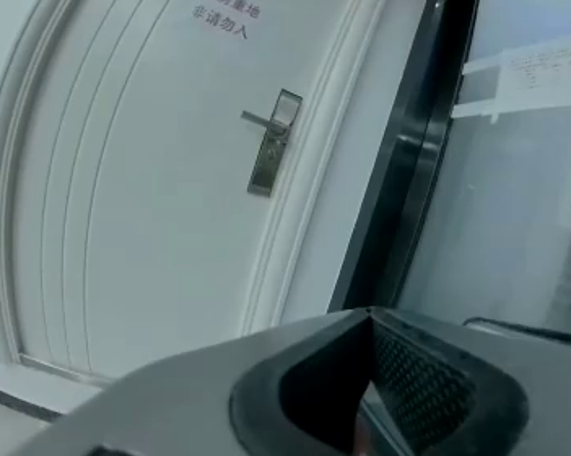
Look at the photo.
The depth of point (x=389, y=96) is 78.7 cm.
The straight-line distance between point (x=436, y=295) and point (x=389, y=96) is 73.8 cm.
Taking depth into account, point (x=370, y=243) and point (x=275, y=162) are 43.0 cm apart.
Point (x=275, y=162) is at a depth of 78.7 cm.
The Euclidean distance from point (x=205, y=5) to point (x=487, y=249) measures 112.0 cm.
Point (x=205, y=5) sits 62.0 cm from the camera.
